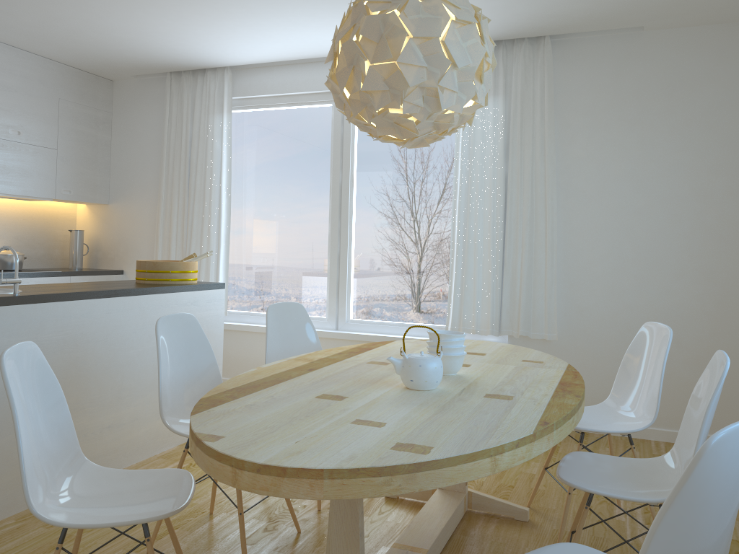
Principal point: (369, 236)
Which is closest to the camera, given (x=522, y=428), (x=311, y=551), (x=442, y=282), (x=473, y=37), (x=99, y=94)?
(x=522, y=428)

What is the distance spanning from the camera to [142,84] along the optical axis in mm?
5813

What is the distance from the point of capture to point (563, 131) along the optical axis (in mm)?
4437

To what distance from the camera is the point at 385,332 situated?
4943mm

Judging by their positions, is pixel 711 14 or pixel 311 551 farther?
pixel 711 14

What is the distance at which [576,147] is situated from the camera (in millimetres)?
4402

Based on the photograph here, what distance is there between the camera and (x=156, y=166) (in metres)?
5.73

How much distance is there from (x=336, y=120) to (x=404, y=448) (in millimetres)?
3939

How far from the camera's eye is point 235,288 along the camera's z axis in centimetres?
549

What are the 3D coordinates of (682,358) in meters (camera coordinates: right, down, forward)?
(2.02, 0.78, 4.12)

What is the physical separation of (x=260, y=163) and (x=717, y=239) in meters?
3.49

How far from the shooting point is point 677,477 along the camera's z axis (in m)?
2.07

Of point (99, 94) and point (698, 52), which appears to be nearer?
point (698, 52)

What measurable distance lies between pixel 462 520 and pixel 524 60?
307cm

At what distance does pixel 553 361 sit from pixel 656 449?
1.73 meters

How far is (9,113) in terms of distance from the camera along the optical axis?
4.95 metres

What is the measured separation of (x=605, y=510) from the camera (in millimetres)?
2992

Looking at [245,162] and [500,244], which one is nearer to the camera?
[500,244]

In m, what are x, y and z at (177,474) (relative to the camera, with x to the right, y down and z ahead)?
(-0.60, 0.74, 1.99)

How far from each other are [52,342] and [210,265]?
95.6 inches

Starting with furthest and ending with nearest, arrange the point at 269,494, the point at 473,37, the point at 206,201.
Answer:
the point at 206,201
the point at 473,37
the point at 269,494

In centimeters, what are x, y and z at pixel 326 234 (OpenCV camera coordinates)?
(-35, -2, 519)

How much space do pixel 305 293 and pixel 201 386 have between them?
8.27 feet
